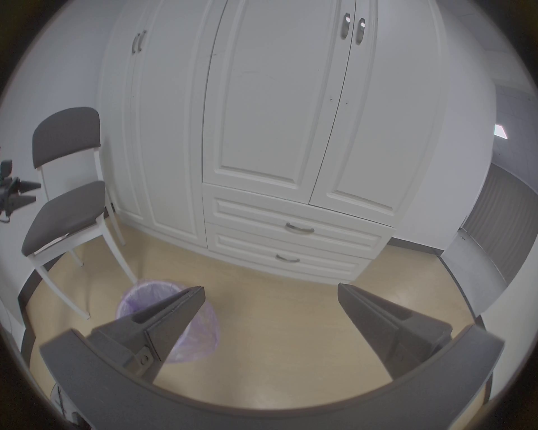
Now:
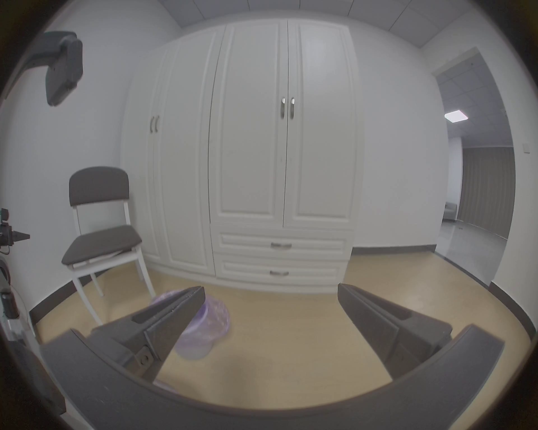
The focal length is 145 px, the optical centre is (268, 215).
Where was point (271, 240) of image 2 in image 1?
[287, 219]
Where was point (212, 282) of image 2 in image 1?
[203, 253]
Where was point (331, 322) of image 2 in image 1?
[335, 323]
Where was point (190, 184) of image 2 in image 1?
[177, 121]
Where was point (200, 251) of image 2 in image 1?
[189, 217]
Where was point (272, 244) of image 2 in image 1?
[288, 225]
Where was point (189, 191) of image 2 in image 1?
[174, 132]
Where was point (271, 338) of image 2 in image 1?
[268, 338]
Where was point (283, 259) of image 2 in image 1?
[298, 244]
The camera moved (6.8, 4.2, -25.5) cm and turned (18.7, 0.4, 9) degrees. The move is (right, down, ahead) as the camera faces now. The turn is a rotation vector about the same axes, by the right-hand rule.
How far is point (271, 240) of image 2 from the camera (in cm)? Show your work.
In image 1: (287, 219)
Lens distortion: small
Corrected for the turn = (287, 219) rotated by (-18.7, -0.4, -9) degrees = (291, 265)
Parallax in y = 265 - 240 = 25 px
Pixels from centre = 265 - 215 = 50 px
Depth = (focal length · move down - pixels from centre · move ahead) / parallax = (145 · 4.2 - 50 · (-25.5)) / 25 = (609 - (-1275)) / 25 = 1884 / 25 = 75.4 cm
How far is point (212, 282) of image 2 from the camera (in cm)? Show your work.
In image 1: (203, 253)
Lens distortion: too large to triangulate
Depth ≈ 88.7 cm
